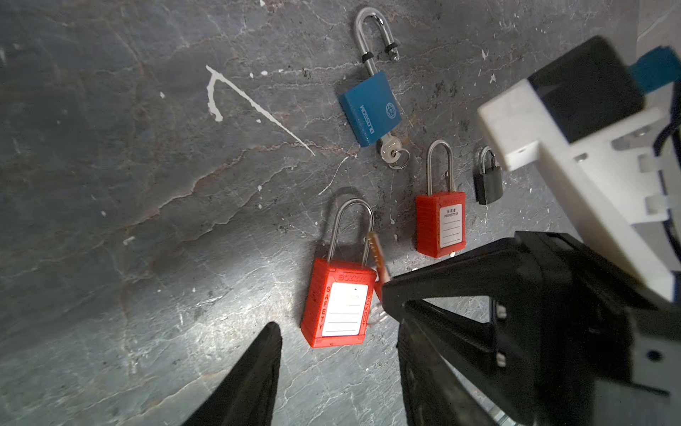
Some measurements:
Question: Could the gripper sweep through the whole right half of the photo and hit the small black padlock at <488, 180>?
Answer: yes

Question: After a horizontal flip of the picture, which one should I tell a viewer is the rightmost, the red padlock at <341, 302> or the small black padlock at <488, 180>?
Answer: the red padlock

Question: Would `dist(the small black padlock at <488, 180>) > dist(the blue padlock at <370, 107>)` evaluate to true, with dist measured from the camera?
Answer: yes

